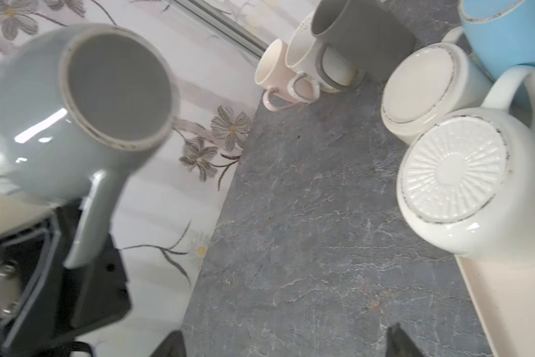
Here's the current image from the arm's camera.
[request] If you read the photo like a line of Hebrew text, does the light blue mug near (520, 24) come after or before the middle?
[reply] Before
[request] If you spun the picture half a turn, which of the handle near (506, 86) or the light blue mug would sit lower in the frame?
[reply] The light blue mug
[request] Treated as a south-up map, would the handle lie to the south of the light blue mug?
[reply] No
